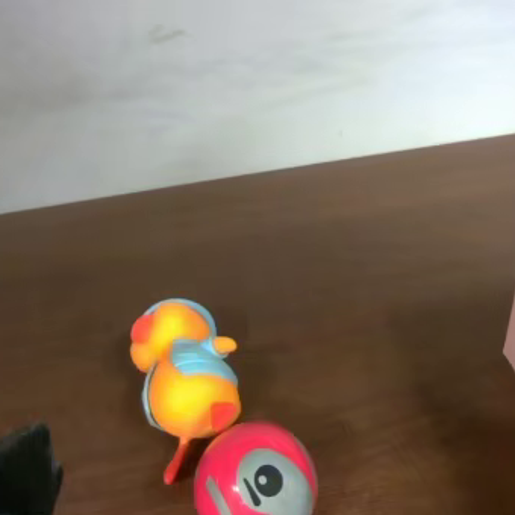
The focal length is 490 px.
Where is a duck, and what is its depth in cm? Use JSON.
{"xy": [181, 377], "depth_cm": 27.3}
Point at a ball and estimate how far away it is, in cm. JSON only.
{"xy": [253, 483], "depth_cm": 21.3}
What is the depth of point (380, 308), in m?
0.379
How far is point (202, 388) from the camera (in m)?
0.272
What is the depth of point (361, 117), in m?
0.609
